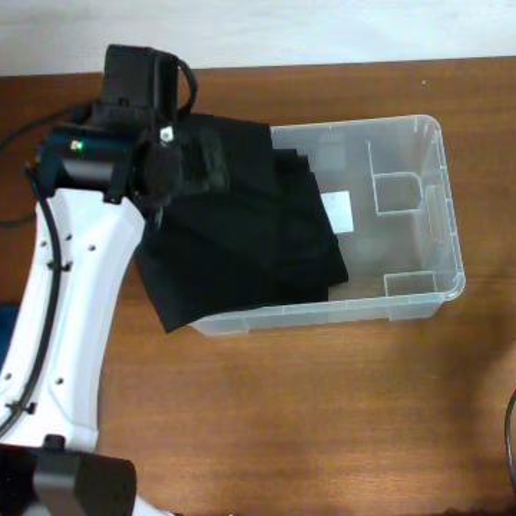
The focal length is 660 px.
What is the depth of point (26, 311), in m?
0.440
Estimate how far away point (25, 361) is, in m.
0.427
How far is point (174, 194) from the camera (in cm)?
66.7
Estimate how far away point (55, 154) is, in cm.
47.9
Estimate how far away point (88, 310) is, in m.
0.445
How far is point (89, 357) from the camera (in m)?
0.449
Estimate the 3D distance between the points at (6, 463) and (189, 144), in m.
0.339
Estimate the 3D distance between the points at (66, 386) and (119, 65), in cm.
26.2
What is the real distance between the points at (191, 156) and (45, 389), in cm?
31.0
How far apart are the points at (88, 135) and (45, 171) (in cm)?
4.0
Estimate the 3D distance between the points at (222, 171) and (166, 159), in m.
0.159
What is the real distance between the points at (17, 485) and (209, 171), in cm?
35.3
